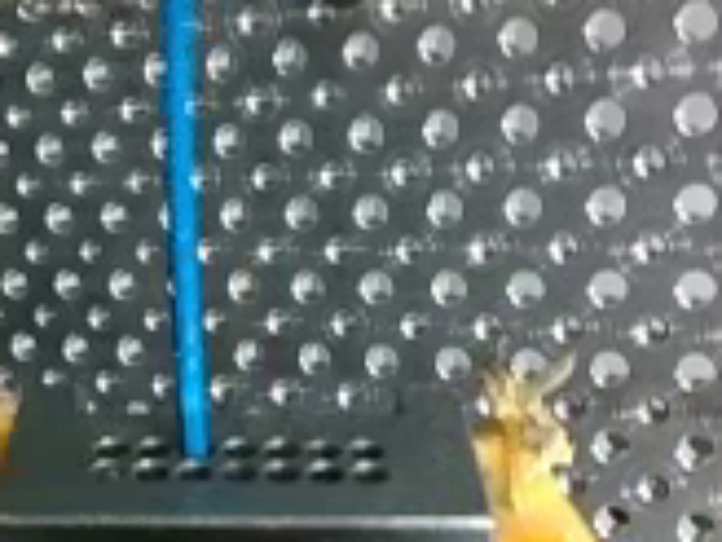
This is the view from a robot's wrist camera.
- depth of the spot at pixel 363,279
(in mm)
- Approximately 352mm.
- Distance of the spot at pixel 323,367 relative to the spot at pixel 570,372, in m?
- Around 0.068m, point to point.
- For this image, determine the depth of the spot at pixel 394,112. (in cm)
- Its depth is about 34.0cm.
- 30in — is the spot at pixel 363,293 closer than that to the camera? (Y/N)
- Y
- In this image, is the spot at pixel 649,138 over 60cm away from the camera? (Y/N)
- N
